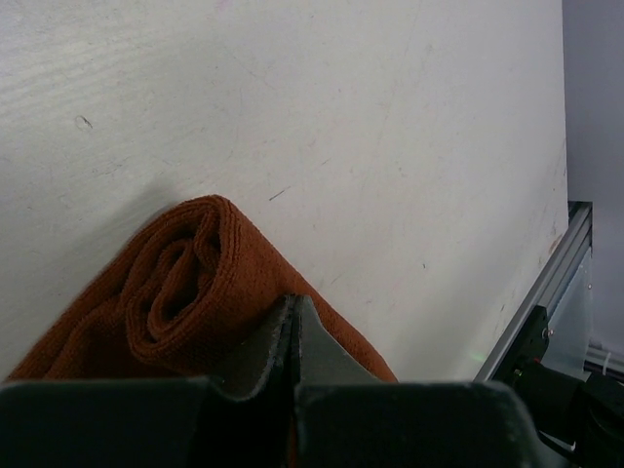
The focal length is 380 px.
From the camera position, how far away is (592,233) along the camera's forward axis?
56.4cm

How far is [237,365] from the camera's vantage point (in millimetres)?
82

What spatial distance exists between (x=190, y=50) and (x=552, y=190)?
43.9 cm

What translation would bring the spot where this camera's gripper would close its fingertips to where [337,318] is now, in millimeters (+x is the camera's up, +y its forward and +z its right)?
(-11, 17, 17)

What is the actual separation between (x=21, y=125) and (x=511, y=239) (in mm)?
390

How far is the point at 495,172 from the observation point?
0.33 metres

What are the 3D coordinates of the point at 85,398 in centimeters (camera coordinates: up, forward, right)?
(-1.4, 3.2, -2.0)

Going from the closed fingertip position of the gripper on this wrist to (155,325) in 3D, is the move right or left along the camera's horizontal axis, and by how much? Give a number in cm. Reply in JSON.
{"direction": "left", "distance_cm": 4.0}

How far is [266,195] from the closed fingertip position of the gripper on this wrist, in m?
0.06

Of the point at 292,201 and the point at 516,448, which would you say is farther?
the point at 292,201

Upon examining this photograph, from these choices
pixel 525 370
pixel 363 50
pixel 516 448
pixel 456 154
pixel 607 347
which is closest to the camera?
pixel 516 448

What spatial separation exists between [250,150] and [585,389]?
0.38 metres

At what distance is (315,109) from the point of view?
0.19 metres

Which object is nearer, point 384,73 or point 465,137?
point 384,73

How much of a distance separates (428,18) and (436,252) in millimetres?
158

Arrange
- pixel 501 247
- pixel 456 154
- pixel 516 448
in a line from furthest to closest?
pixel 501 247 > pixel 456 154 > pixel 516 448

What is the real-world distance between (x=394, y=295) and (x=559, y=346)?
412 mm

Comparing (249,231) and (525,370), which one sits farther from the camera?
(525,370)

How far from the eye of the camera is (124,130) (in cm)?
13.3

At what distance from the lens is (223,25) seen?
15.1cm

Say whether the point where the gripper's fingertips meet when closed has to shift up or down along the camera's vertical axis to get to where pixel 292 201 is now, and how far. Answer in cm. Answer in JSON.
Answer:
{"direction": "up", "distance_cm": 4.2}

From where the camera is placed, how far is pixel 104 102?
128 millimetres

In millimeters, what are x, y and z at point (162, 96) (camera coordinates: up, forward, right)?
(52, 140, -58)

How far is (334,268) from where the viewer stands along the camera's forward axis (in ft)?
0.70

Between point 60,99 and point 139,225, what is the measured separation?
0.156ft

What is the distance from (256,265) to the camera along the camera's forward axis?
0.399ft

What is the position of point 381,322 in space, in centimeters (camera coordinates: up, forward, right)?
(-5.6, 25.2, 4.2)
